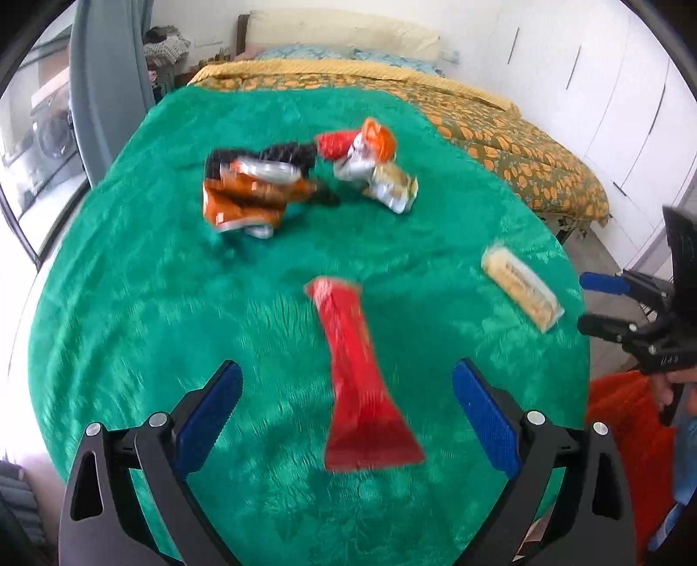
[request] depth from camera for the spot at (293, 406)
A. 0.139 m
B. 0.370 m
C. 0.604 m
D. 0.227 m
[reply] A.
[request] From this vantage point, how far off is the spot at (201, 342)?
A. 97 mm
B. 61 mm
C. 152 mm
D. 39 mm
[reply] C.
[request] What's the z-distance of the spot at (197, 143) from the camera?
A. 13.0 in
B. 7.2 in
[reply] A.
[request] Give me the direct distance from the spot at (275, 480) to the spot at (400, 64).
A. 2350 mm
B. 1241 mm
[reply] A.
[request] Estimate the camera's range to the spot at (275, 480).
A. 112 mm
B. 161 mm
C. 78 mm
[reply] A.
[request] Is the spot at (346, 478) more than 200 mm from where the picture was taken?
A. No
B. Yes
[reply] A.
